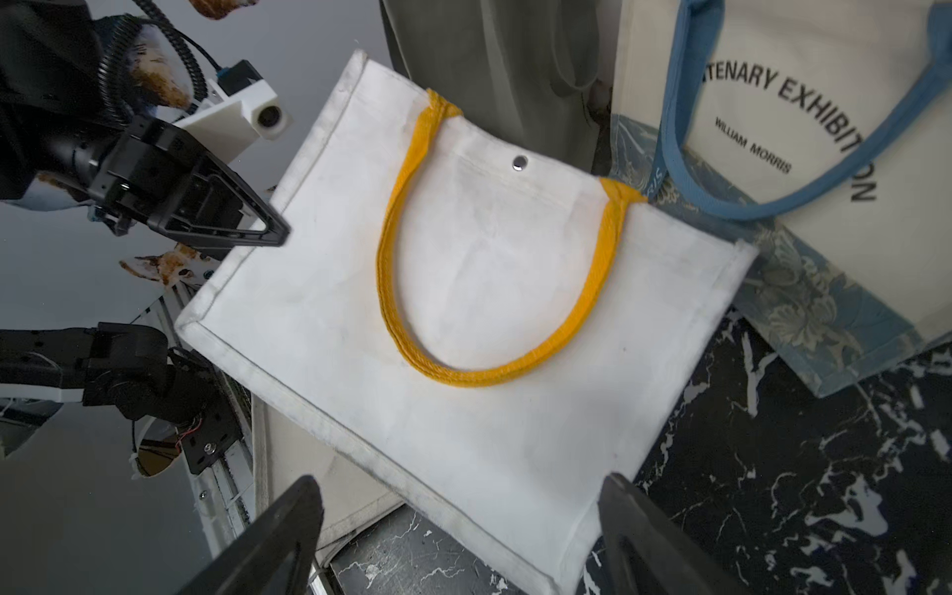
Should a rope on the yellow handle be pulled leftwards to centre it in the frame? Yes.
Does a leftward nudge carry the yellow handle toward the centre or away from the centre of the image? Toward the centre.
